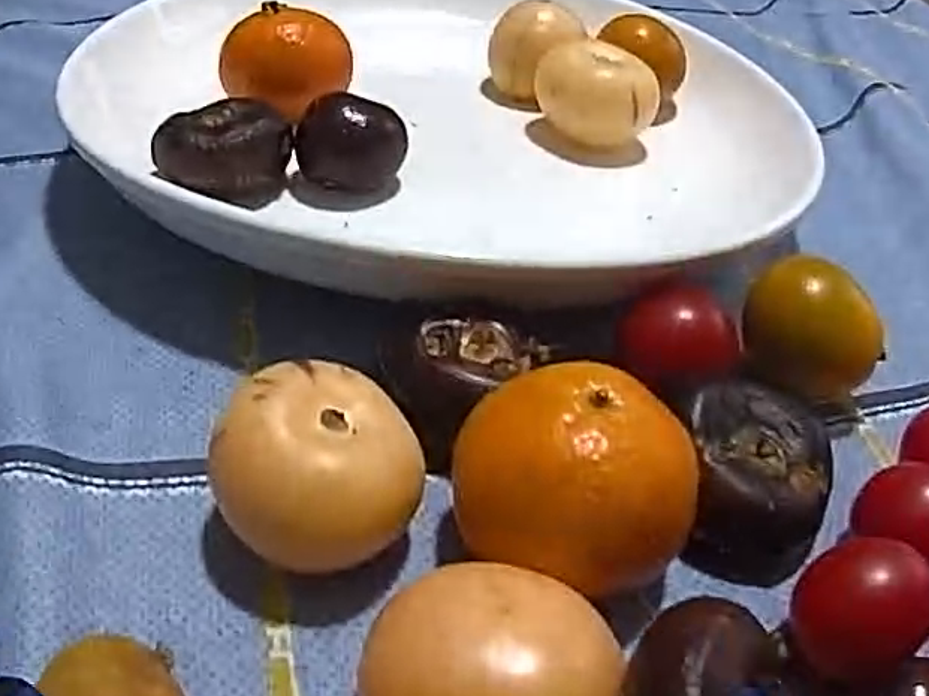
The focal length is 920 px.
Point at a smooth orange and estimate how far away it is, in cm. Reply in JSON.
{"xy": [576, 469], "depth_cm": 15.5}
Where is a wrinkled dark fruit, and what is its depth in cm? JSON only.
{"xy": [228, 151], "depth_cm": 24.9}
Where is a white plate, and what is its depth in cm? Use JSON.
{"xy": [485, 213], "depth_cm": 27.1}
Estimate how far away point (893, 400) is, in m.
0.232
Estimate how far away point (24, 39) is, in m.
0.399
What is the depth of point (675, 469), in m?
0.161
